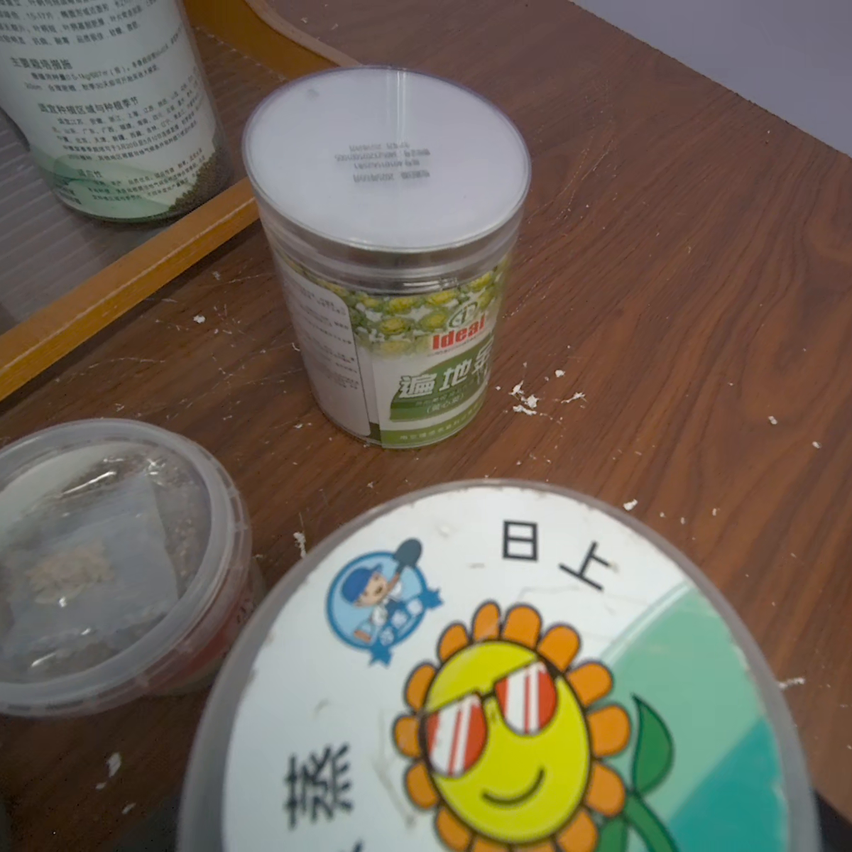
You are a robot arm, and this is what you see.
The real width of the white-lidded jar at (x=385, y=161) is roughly 77 millimeters.
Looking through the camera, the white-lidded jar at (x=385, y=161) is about 142 millimeters away.
